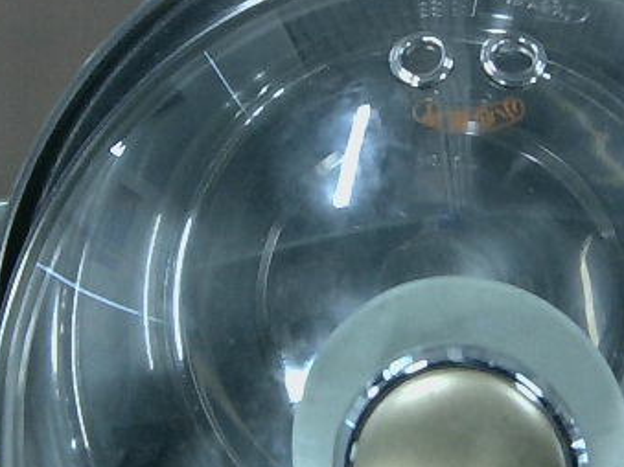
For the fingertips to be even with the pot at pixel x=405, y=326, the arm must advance 1.8 centimeters.
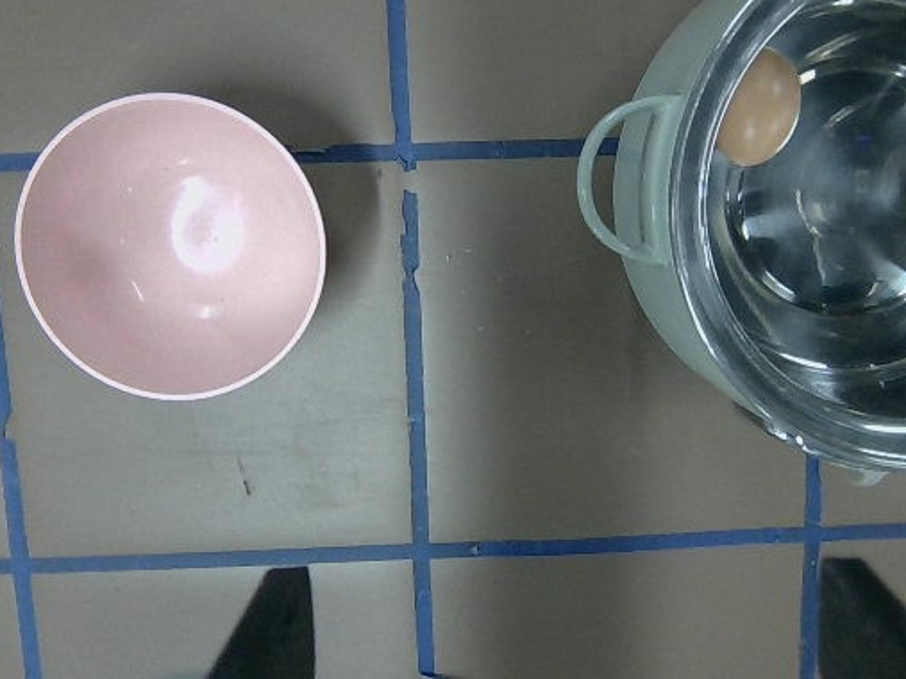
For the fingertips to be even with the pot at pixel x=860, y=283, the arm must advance 29.2 centimeters.
